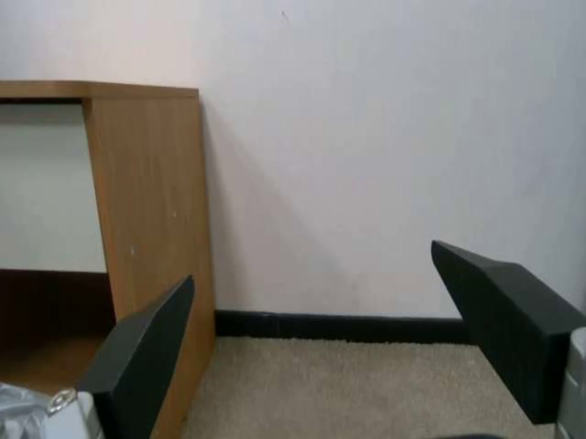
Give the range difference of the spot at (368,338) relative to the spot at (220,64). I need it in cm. Along the optical axis, the spot at (368,338) is offset behind the spot at (220,64) by 11.8 centimeters.
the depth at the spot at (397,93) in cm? From the lens, the spot at (397,93) is about 58.6 centimeters away.
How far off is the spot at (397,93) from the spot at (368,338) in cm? The spot at (368,338) and the spot at (397,93) sit about 42.0 centimeters from each other.
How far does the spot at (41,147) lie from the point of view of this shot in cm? The depth of the spot at (41,147) is 31.9 centimeters.
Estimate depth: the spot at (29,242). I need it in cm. The spot at (29,242) has a depth from the camera of 34.8 centimeters.
